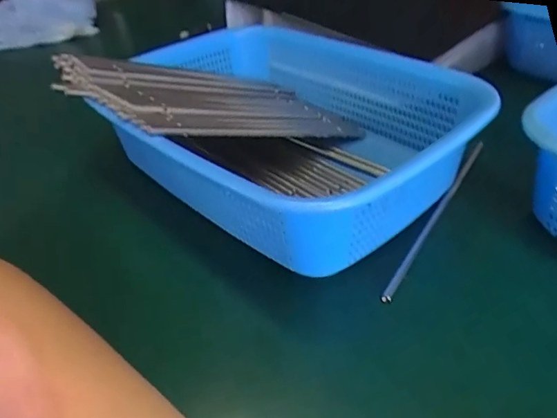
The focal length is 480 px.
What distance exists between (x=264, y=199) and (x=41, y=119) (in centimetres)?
32.7

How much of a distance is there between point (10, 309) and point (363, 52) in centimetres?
29.7

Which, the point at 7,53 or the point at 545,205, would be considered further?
the point at 7,53

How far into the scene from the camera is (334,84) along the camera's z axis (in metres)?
0.412

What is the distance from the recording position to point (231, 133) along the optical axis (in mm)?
337

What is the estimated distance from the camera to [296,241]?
27.5cm

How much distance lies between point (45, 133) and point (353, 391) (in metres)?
0.381

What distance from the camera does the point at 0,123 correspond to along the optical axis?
53.7cm

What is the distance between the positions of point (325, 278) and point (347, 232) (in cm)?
4.5

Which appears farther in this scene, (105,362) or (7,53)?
(7,53)

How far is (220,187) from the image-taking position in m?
0.269

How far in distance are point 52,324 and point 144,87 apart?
0.672 ft

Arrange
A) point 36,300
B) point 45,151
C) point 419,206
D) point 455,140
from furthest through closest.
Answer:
point 45,151
point 419,206
point 455,140
point 36,300

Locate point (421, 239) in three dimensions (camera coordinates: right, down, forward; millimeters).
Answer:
(94, 20, 316)

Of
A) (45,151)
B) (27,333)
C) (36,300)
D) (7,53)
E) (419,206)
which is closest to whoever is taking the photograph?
(27,333)

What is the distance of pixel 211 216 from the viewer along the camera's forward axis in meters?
0.332

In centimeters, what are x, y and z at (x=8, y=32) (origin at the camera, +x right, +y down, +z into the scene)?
(-32.5, -21.3, 58.0)

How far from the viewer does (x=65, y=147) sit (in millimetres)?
485

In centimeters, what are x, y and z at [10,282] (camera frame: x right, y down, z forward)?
(-13.2, 3.6, 23.8)

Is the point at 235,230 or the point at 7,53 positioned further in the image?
the point at 7,53

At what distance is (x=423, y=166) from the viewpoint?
0.262 meters

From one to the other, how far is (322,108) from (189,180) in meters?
0.179

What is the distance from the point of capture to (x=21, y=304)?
8.94 inches
